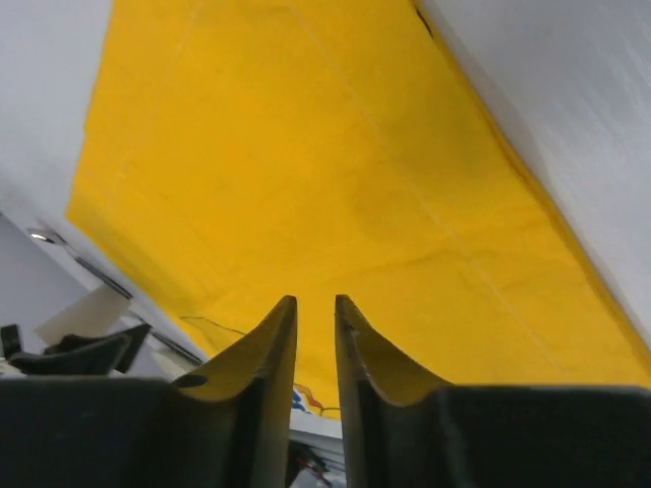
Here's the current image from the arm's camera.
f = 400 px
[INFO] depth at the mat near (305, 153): 19.8 cm
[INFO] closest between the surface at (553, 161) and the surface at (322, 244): The surface at (553, 161)
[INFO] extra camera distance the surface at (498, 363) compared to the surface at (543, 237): 6.8 cm
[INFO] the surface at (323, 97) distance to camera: 16.9 cm
